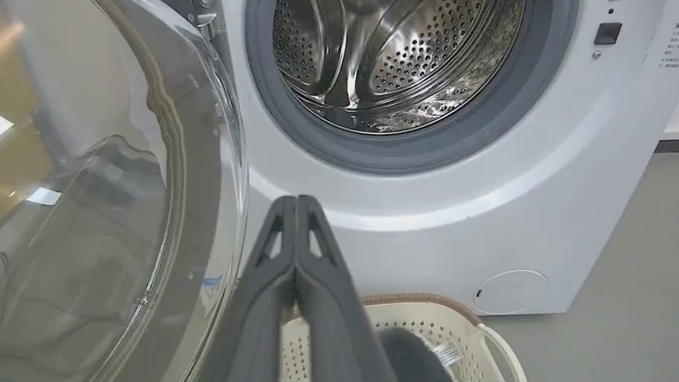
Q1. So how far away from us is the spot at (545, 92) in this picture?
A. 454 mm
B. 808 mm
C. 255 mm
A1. A

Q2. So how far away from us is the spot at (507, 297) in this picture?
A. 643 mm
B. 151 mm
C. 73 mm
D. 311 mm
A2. A

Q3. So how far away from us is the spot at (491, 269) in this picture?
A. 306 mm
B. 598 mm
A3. B

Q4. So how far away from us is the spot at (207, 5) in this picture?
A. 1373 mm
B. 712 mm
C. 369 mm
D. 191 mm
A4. C

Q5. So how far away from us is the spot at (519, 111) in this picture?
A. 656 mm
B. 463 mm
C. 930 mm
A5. B

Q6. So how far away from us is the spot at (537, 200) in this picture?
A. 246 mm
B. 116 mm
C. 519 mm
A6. C

